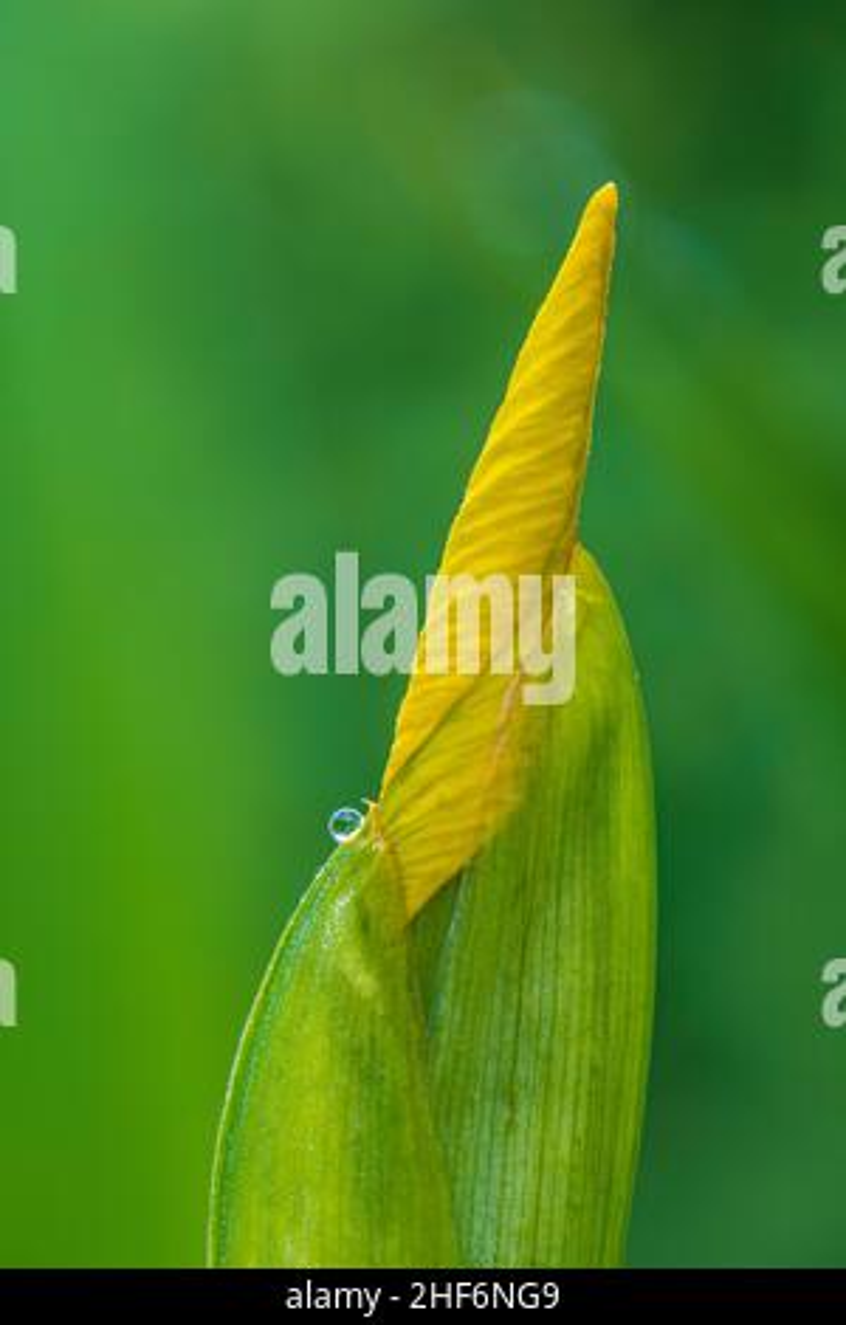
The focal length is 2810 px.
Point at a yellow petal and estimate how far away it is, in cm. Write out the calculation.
Position in the image: (480, 545)
Endpoints: (413, 911), (610, 184)
Apparent size = √((610 − 413)² + (911 − 184)²) = 753 px
Real size ≈ 3.6 cm
Depth = focal length × real size ÷ apparent size = 2810 × 3.6 ÷ 753 = 13.4 cm
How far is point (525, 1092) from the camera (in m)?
0.14
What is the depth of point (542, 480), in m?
0.13
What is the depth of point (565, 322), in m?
0.13
